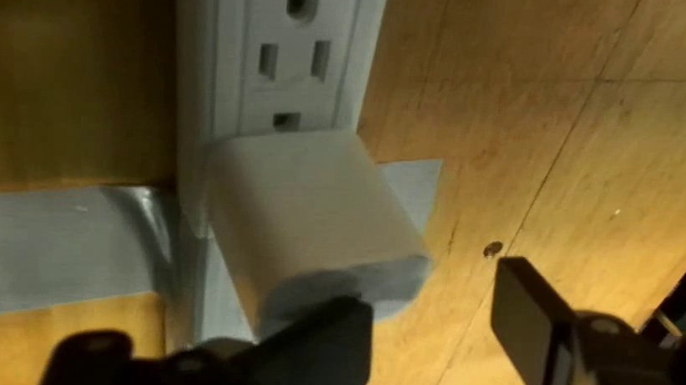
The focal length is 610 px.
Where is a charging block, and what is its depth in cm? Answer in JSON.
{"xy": [309, 202], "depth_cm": 13.8}
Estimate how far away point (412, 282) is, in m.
0.142
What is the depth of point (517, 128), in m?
0.222
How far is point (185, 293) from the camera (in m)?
0.193
